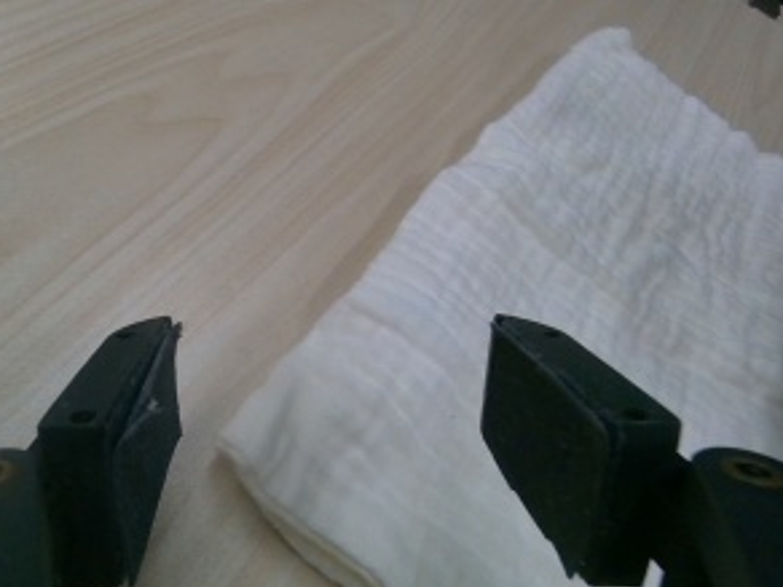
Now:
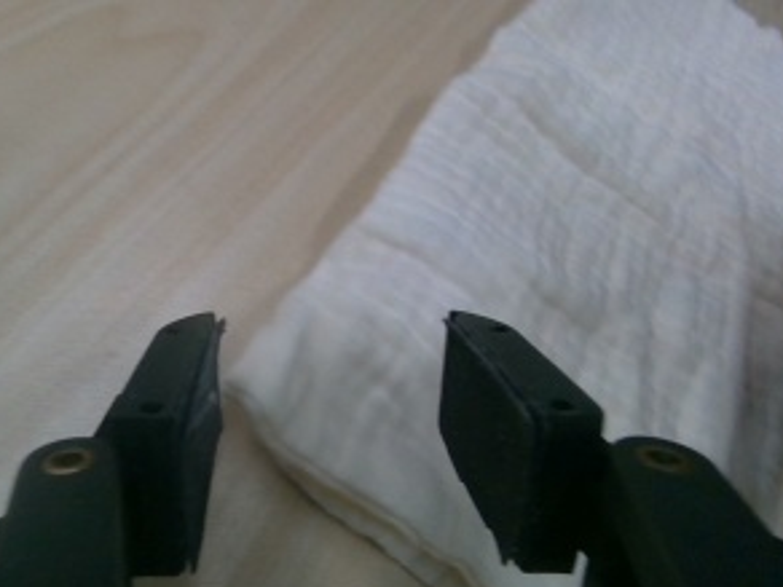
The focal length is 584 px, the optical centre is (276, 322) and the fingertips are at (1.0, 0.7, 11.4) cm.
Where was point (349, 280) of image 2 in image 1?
[335, 349]
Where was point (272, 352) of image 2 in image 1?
[262, 411]
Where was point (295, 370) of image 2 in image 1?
[281, 428]
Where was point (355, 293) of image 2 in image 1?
[339, 361]
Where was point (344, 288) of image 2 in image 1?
[330, 356]
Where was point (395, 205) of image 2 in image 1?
[380, 283]
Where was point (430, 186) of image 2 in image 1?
[413, 268]
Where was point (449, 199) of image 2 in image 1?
[429, 280]
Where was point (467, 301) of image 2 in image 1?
[441, 373]
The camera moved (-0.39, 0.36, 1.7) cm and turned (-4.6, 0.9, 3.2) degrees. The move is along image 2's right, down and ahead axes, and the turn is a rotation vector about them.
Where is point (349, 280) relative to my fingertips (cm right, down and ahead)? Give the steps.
Same point in image 1: (335, 349)
Lens distortion: small
Without the rotation = (335, 349) rotated by (4.6, -0.9, -3.2) degrees = (326, 299)
Disparity in x = 326 - 349 = -23 px
Pixels from centre = 326 - 276 = 50 px
Depth = (focal length * move right - pixels from centre * move ahead) / disparity = (584 * (-0.39) - 50 * 1.7) / (-23) = (-227.76 - 85) / (-23) = -312.76 / (-23) = 13.6 cm
Right of the camera = (x - centre x) * depth / focal length = (349 - 276) * 13.6 / 584 = 1.7 cm
Down from the camera = (y - centre y) * depth / focal length = (280 - 322) * 13.6 / 584 = -1.0 cm
Offset = (right, down, depth) - fingertips = (1.7, -1.0, 13.6) - (1.0, 0.7, 11.4) = (0.7, -1.7, 2.2) cm
If I closed now, would that point be between the fingertips? no
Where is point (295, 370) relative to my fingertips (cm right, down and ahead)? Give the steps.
Same point in image 1: (281, 428)
Lens distortion: small
Without the rotation = (281, 428) rotated by (4.6, -0.9, -3.2) degrees = (276, 380)
Disparity in x = 276 - 295 = -19 px
Pixels from centre = 276 - 276 = 0 px
Depth = (focal length * move right - pixels from centre * move ahead) / disparity = (584 * (-0.39) - 0 * 1.7) / (-19) = (-227.76 - 0) / (-19) = -227.76 / (-19) = 12.0 cm
Right of the camera = (x - centre x) * depth / focal length = (295 - 276) * 12.0 / 584 = 0.4 cm
Down from the camera = (y - centre y) * depth / focal length = (370 - 322) * 12.0 / 584 = 1.0 cm
Offset = (right, down, depth) - fingertips = (0.4, 1.0, 12.0) - (1.0, 0.7, 11.4) = (-0.6, 0.3, 0.6) cm
If I closed now, would that point be between the fingertips? maybe
